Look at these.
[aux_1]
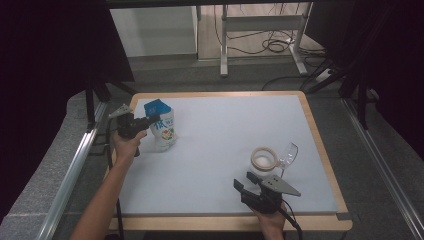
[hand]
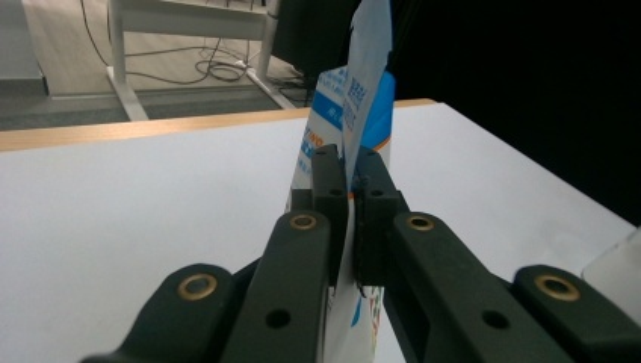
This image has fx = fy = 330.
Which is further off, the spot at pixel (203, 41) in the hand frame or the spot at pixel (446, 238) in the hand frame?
spot at pixel (203, 41) in the hand frame
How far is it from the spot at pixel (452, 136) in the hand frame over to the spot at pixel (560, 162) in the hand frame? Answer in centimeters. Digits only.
89.2
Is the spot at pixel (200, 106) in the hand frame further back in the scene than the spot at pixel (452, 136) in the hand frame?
yep
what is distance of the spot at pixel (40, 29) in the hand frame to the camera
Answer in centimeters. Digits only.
165.7
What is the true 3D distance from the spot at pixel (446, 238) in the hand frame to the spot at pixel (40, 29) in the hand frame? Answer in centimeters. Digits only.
229.0
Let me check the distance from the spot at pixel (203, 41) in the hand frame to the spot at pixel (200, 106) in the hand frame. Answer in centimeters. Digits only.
86.7
